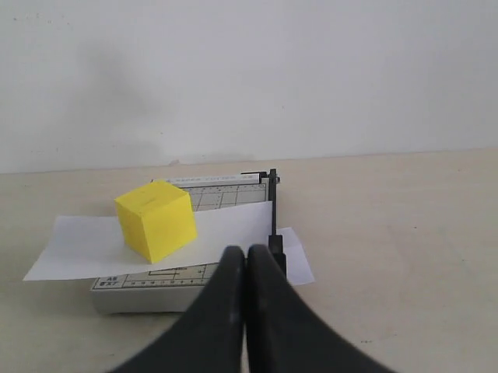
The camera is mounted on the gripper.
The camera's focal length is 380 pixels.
What is the true 3D distance from the paper at pixel (x=87, y=248) to the cube at pixel (x=156, y=217)? I need it in cm. Digits only. Answer: 11.4
Can you tell whether the cube is broader than 14 cm? Answer: no
Report the depth value at the cube. I need it in cm. Digits only. Answer: 40.2
